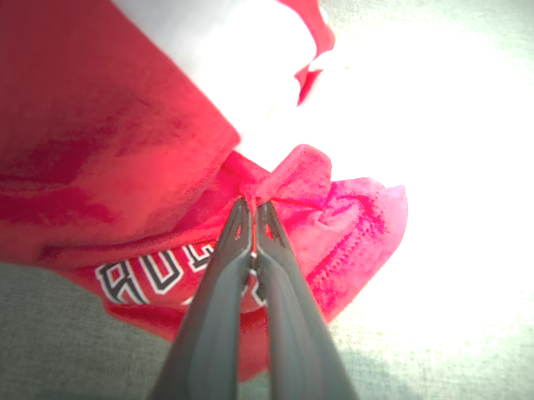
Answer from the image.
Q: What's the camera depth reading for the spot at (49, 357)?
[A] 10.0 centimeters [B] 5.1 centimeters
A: [A] 10.0 centimeters
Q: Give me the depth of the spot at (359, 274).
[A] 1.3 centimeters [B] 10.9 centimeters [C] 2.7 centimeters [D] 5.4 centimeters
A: [B] 10.9 centimeters
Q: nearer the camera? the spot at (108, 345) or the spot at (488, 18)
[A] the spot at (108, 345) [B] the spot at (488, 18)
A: [A] the spot at (108, 345)
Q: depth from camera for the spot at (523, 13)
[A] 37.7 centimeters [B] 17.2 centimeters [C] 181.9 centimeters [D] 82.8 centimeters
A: [B] 17.2 centimeters
